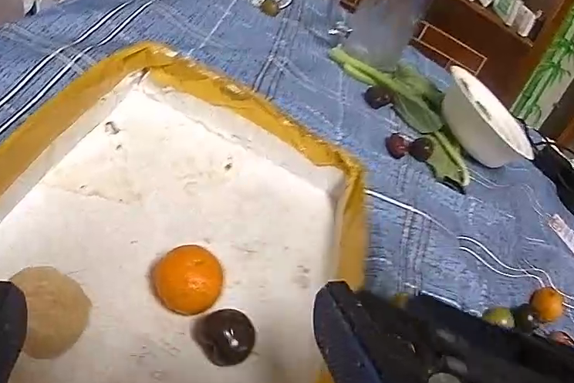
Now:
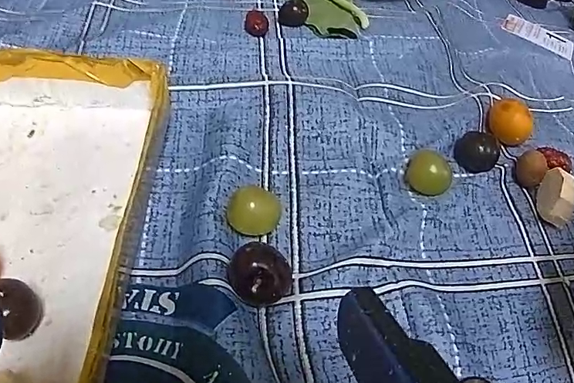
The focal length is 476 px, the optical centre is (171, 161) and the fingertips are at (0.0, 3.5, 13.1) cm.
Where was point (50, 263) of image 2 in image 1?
[254, 301]
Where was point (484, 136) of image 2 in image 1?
[532, 310]
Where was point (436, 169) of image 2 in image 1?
[505, 323]
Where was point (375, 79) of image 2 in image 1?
[471, 235]
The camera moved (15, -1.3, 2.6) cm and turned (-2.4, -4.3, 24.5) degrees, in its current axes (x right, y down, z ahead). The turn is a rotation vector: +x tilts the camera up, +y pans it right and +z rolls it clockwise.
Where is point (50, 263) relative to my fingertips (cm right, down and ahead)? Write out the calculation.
Same point in image 1: (254, 301)
Lens distortion: small
Without the rotation = (254, 301) rotated by (2.4, 4.3, -24.5) degrees = (337, 228)
Disparity in x = 337 − 50 = 287 px
Pixels from centre = 337 − 171 = 166 px
Depth = (focal length × move right − pixels from centre × move ahead) ÷ disparity = (476 × 15 − 166 × 2.6) ÷ 287 = (7140 − 431.6) ÷ 287 = 6708.4 ÷ 287 = 23.4 cm
Right of the camera ≈ -6.2 cm
Down from the camera ≈ 5.2 cm
From the fingertips = (right, down, depth) − fingertips = (-6.2, 5.2, 23.4) − (0.0, 3.5, 13.1) = (-6.2, 1.7, 10.3) cm
Between the fingers? no
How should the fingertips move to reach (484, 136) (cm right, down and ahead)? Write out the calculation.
Same point in image 1: (532, 310)
Lens distortion: too large to triangulate
Estimated depth ≈ 24.2 cm
Right of the camera ≈ 18.9 cm
Down from the camera ≈ -1.5 cm
From the fingertips = (right, down, depth) − fingertips = (18.9, -1.5, 24.2) − (0.0, 3.5, 13.1) = (18.9, -5.0, 11.1) cm
Between the fingers? no
